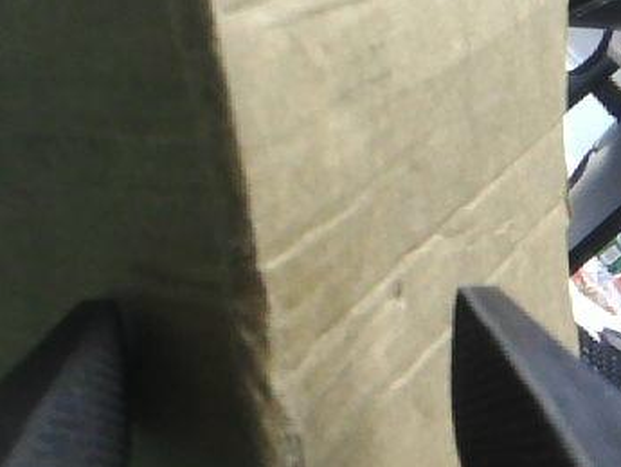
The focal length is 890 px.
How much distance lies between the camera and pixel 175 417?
125 millimetres

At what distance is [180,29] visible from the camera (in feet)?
0.316

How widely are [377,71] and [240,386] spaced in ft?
0.167

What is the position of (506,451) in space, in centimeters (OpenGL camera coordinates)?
(2.1, -2.3, -10.1)

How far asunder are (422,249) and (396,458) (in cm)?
3.4

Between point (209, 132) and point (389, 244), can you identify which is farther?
point (389, 244)

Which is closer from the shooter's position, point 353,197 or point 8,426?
point 8,426

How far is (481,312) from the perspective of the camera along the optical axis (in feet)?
0.353

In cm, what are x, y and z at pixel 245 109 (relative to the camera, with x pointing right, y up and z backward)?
(-0.8, 1.5, -10.4)

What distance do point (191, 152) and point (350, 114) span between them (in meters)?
0.032

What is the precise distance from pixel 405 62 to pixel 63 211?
0.059 m

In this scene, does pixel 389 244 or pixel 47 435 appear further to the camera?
pixel 389 244

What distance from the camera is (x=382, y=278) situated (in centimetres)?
14.1

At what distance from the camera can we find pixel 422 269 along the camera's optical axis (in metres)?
0.154

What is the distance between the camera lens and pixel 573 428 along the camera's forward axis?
0.278 feet

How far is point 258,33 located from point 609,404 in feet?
0.180

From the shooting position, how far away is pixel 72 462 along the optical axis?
9.6 centimetres

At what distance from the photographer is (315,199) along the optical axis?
4.75 inches

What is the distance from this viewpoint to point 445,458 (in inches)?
6.64

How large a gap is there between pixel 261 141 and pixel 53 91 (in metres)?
0.028

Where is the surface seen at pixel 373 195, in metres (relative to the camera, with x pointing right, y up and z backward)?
(0.010, 0.006, -0.136)
